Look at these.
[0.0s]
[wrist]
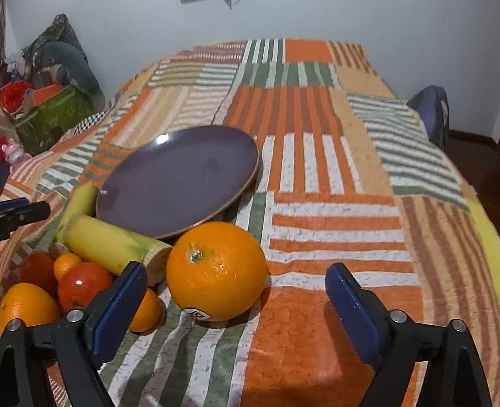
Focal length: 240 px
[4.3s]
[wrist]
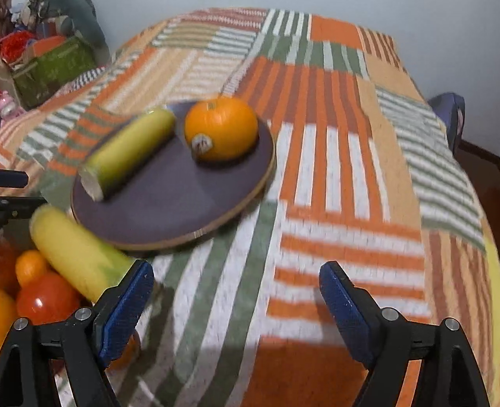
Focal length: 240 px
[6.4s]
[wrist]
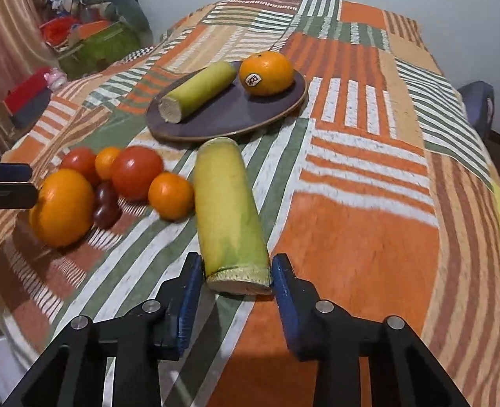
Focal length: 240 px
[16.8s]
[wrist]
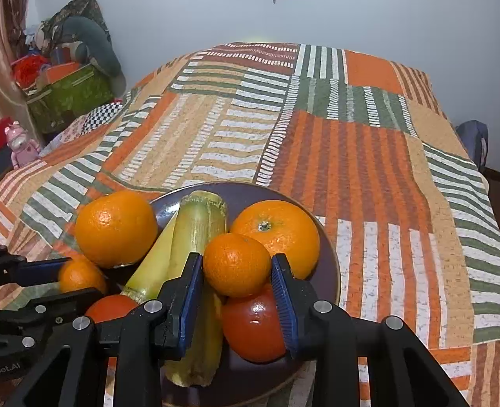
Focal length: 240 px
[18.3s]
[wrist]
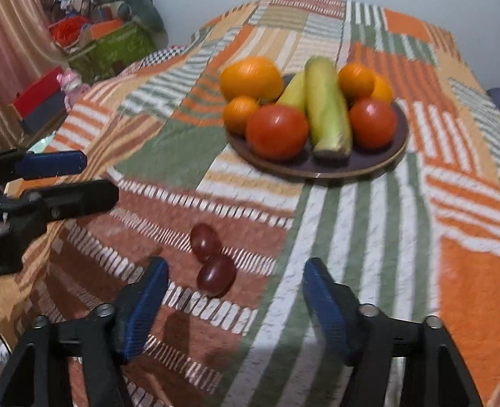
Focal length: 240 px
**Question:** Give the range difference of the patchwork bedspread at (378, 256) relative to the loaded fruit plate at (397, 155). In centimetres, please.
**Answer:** -3.4 cm

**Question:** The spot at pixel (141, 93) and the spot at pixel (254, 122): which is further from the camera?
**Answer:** The spot at pixel (141, 93)

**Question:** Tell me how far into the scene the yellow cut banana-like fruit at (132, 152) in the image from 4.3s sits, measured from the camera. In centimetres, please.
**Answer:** 19.2 cm

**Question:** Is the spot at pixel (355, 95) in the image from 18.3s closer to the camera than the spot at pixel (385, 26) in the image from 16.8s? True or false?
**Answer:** True

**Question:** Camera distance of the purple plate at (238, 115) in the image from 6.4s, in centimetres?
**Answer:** 24.4 cm

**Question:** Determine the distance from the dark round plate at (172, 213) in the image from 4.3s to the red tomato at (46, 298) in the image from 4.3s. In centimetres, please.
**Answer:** 10.8 cm

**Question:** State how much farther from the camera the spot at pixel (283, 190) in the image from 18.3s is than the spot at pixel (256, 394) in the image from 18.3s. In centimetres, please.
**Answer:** 9.6 cm

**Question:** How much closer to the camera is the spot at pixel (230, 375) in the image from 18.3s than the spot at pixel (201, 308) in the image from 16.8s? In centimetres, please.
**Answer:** 2.0 cm

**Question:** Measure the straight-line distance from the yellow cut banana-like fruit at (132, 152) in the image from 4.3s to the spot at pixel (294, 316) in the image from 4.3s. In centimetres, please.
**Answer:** 18.1 cm

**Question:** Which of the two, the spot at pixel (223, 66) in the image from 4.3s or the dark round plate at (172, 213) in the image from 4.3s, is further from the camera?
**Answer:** The spot at pixel (223, 66) in the image from 4.3s

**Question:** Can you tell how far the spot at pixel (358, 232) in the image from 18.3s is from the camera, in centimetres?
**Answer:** 15.1 cm

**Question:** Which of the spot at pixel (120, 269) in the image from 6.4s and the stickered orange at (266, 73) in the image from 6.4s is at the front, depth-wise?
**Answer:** The spot at pixel (120, 269) in the image from 6.4s

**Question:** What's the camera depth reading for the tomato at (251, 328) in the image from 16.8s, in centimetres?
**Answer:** 11.0 cm

